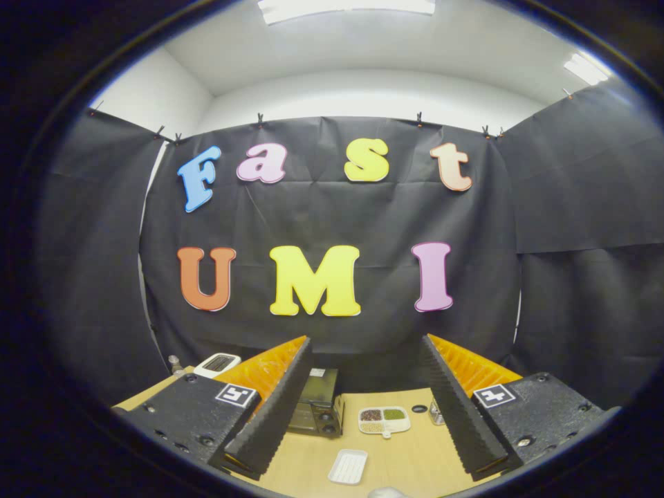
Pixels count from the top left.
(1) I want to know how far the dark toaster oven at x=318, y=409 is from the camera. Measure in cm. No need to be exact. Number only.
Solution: 39
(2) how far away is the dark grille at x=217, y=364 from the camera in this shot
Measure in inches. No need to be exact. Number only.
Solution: 25
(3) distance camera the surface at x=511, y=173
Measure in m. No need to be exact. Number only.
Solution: 0.71
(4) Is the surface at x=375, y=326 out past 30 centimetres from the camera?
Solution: yes
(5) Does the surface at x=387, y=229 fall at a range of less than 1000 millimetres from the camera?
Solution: yes
